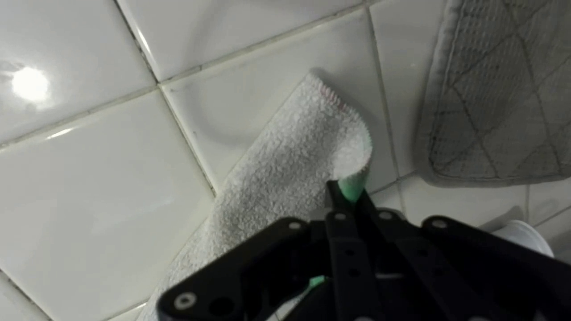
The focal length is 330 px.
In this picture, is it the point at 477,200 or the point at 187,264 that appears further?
the point at 477,200

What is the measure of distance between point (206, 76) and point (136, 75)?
31 mm

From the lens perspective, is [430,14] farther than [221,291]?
Yes

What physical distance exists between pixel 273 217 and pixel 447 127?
0.122m

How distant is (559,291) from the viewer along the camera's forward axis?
0.089m

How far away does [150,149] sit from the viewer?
0.539 ft

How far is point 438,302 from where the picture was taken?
0.251ft

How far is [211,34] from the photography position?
153 mm

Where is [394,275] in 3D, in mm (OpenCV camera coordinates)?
(32, 34, 99)

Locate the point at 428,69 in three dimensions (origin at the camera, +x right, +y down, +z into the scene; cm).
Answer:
(8.3, -5.6, 19.4)

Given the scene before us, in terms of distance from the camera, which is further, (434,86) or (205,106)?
(434,86)

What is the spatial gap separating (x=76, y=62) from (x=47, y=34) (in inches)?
0.54

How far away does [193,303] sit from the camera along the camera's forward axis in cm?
8.4

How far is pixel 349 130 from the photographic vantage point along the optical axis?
6.83 inches

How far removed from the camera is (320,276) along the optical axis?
5.08 inches

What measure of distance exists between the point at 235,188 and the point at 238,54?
0.220 ft

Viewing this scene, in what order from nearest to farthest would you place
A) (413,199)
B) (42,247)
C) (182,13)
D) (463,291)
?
(463,291) < (182,13) < (42,247) < (413,199)

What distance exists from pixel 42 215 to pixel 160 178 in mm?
58

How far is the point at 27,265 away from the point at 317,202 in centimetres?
15.4

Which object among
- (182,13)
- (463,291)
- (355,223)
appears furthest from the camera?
(182,13)

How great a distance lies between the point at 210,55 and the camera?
15.6 cm

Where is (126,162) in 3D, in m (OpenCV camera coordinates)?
(-0.081, 0.000, 0.163)

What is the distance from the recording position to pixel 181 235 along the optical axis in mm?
188
